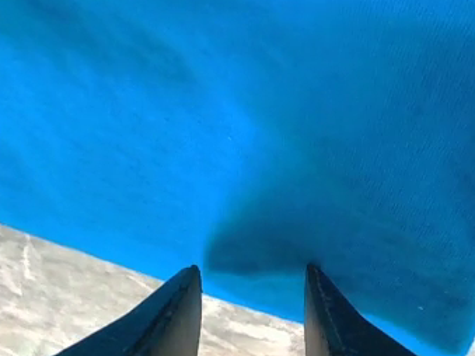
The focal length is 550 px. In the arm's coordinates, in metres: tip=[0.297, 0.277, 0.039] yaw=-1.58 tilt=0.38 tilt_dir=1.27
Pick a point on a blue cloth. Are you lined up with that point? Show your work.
Blue cloth: pixel (248, 77)
Where the gripper would land: (259, 262)
Error right in the image ≈ -0.002 m
Error up in the image ≈ 0.057 m
Image right, in the arm's axes = (cos(yaw), sin(yaw)) = (cos(-1.58), sin(-1.58)) = (-0.009, -1.000)
Image up, in the arm's axes = (-sin(yaw), cos(yaw)) = (1.000, -0.009)
Move = error right × image right + error up × image up = -0.002 × (-0.009, -1.000) + 0.057 × (1.000, -0.009) = (0.057, 0.001) m
Target = tip + move = (0.297, 0.277) + (0.057, 0.001) = (0.354, 0.278) m
Distance to move = √(0.057² + 0.001²) = 0.057 m
Lined up (within 0.02 m)? 0.057 ≥ 0.02, so no
